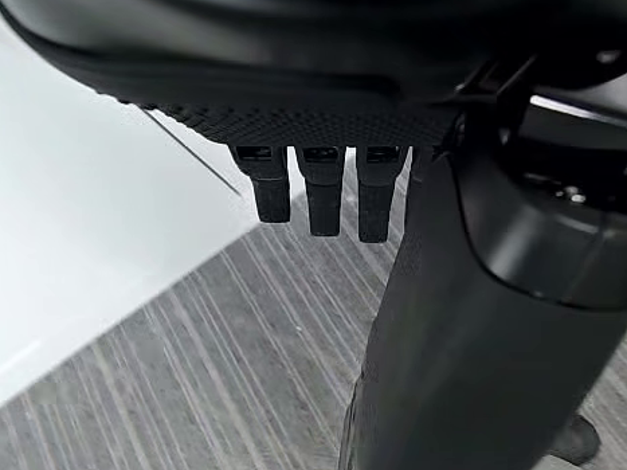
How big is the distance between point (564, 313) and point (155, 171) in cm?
53.5

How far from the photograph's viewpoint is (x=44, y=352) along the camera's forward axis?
0.698 metres

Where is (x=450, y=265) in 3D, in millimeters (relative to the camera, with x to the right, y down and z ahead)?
(22, 5, 64)

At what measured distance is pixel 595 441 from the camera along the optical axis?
19.02 inches

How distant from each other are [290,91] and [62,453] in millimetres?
792

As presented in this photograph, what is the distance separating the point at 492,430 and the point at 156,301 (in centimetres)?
68.8

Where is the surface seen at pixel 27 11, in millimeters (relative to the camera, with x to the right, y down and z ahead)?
(-38, -30, 58)

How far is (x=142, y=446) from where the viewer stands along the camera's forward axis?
633 mm

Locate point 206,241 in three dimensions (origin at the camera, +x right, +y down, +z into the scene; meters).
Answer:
(-0.179, 0.010, 0.712)

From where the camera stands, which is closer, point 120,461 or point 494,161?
point 494,161

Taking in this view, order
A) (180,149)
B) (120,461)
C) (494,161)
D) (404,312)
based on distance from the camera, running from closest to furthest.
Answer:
1. (494,161)
2. (404,312)
3. (180,149)
4. (120,461)

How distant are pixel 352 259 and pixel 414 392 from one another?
55.9cm

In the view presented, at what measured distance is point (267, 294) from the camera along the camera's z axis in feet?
2.149

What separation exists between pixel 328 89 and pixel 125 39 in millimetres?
28

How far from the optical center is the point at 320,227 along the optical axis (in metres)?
0.189

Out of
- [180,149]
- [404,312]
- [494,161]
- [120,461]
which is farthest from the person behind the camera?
[120,461]

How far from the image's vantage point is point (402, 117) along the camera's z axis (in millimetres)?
71

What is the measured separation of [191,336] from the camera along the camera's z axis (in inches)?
26.09

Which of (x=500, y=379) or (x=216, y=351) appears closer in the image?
(x=500, y=379)

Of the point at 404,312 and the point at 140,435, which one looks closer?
the point at 404,312

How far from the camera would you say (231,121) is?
0.276 ft

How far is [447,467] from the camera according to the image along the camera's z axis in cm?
8.7

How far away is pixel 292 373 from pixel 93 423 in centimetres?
31.9
